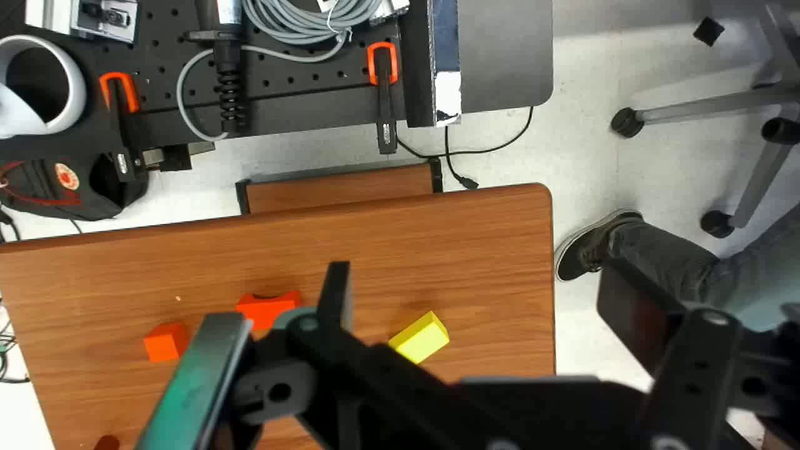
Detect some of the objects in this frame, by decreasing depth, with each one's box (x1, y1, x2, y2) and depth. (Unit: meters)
black shoe: [556, 209, 643, 281], 1.210 m
black orange clamp: [99, 72, 144, 182], 0.489 m
yellow block: [389, 311, 449, 364], 0.478 m
orange block: [144, 321, 189, 362], 0.475 m
orange block: [236, 291, 300, 331], 0.467 m
black orange clamp: [367, 42, 399, 154], 0.452 m
coiled gray cable: [176, 0, 382, 141], 0.431 m

